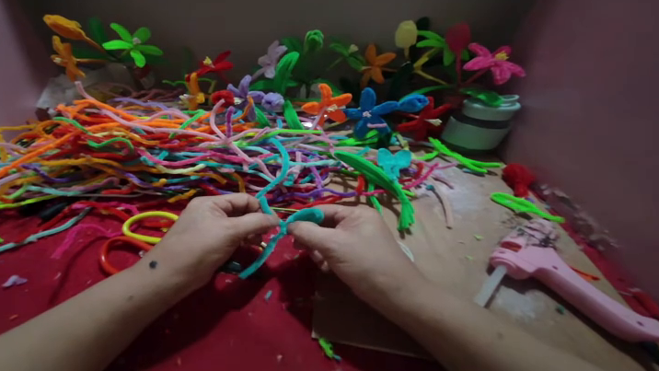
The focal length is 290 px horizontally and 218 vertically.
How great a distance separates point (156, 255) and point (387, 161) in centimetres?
29.6

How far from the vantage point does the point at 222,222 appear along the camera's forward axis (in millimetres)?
212

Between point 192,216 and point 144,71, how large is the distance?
44.7 centimetres

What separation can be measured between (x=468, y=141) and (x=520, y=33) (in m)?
0.21

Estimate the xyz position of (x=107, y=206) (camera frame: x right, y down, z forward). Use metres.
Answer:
(-0.252, 0.035, 0.295)

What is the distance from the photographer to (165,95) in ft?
1.52

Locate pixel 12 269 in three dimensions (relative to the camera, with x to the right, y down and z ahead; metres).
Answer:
(-0.297, 0.108, 0.237)

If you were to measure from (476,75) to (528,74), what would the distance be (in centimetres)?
5.7

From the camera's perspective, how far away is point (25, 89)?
36.7 cm

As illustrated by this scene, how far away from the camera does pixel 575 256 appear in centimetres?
35.8

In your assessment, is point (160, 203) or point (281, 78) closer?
point (160, 203)

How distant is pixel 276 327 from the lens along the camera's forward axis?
0.805ft

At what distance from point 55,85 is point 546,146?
0.75 metres

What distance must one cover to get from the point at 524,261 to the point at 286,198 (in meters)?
0.23

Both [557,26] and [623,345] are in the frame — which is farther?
[557,26]

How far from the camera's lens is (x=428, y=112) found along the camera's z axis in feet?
1.49

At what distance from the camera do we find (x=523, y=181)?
42.1 cm

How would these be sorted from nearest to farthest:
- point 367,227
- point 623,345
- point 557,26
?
point 367,227 < point 623,345 < point 557,26

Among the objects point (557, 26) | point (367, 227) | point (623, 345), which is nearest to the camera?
point (367, 227)

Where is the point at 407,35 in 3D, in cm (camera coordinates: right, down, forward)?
(10.9, -28.3, 41.4)

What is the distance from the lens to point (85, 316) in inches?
6.50

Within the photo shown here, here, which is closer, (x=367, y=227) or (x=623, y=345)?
(x=367, y=227)

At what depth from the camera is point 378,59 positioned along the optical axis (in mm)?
470
